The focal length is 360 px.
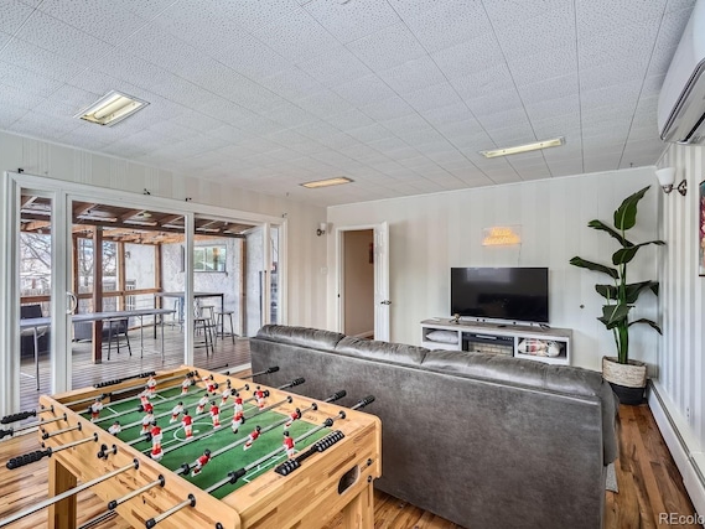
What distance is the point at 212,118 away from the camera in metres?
2.71

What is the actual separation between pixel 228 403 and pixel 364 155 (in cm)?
261

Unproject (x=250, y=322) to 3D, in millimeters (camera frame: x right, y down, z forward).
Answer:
(-1557, 889, 5499)

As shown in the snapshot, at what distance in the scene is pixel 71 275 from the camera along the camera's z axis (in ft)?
10.9

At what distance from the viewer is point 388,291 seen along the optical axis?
18.5 ft

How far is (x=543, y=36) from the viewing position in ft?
5.90

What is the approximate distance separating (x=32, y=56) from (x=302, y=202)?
4.19m

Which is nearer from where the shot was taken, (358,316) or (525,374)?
(525,374)

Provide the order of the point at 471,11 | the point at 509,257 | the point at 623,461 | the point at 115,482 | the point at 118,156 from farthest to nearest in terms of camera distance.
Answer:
1. the point at 509,257
2. the point at 118,156
3. the point at 623,461
4. the point at 471,11
5. the point at 115,482

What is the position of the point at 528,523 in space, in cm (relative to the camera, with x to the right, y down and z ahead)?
(83, 122, 173)

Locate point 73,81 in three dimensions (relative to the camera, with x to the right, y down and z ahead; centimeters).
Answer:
(-168, -110, 213)

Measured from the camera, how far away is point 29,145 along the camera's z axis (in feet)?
9.89

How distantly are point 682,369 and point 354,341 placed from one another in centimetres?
262

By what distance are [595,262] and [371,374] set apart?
11.5 feet

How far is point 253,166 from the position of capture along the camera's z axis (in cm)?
396

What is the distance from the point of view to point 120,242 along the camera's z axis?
3.94 meters

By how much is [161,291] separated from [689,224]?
16.7ft

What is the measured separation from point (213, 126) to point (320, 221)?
355cm

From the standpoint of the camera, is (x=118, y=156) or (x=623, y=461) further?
(x=118, y=156)

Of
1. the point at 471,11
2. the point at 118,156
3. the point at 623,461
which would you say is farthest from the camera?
the point at 118,156

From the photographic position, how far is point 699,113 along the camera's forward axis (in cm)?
188

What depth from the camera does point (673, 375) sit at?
10.5 feet

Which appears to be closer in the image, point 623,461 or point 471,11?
point 471,11
